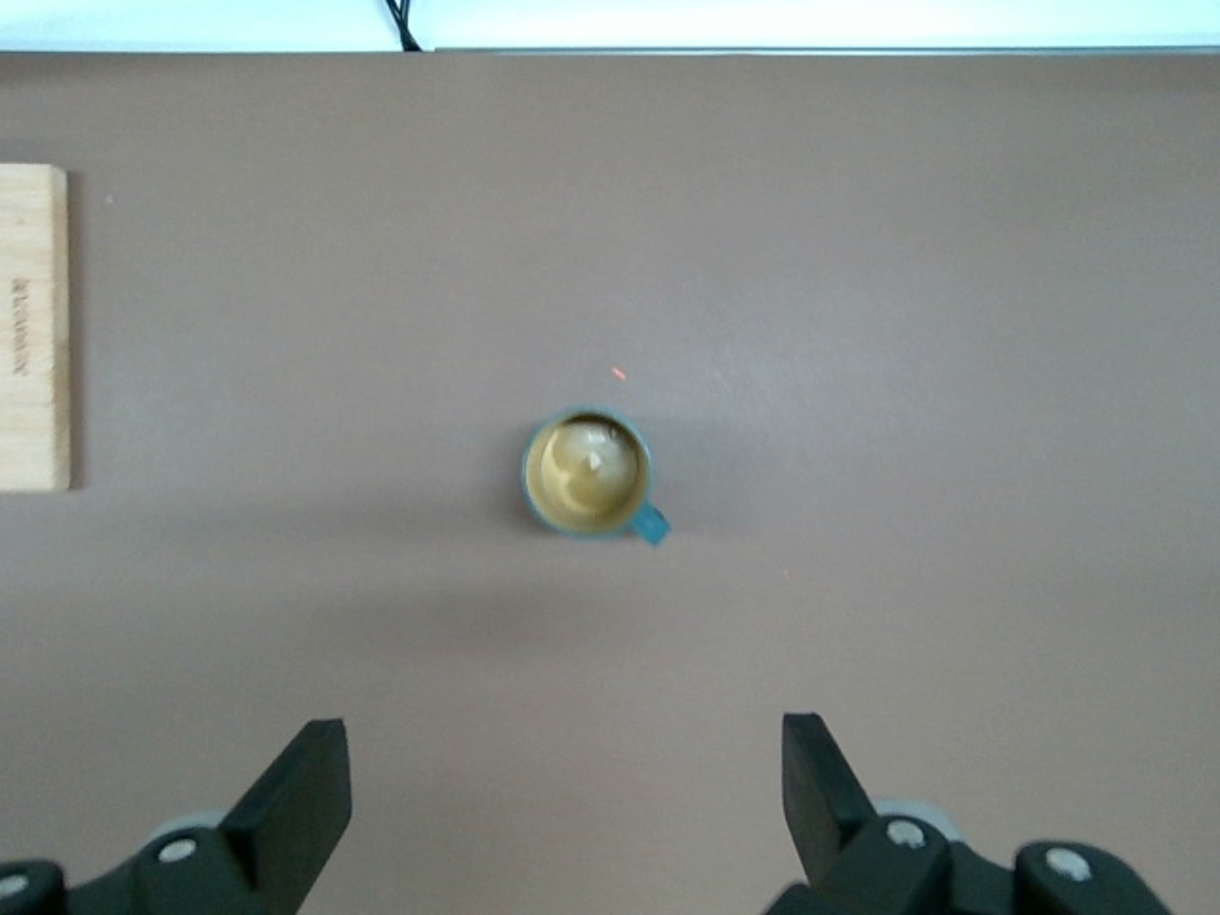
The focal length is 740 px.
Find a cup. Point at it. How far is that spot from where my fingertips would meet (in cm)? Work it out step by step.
Where the fingertips would meet: at (566, 729), depth: about 16.4 cm
Cup: at (586, 462), depth: about 55.5 cm
Ahead = object depth - fingertip depth = 55.5 - 16.4 = 39.1 cm
Right of the fingertips: about -1.1 cm
Down from the fingertips: about -5.8 cm
Total distance = sqrt(ahead^2 + right^2 + down^2) = sqrt(39.1^2 + (-1.1)^2 + (-5.8)^2) = 39.5 cm
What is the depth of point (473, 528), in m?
0.556
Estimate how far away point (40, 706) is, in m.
0.556
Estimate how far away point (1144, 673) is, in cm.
55.6
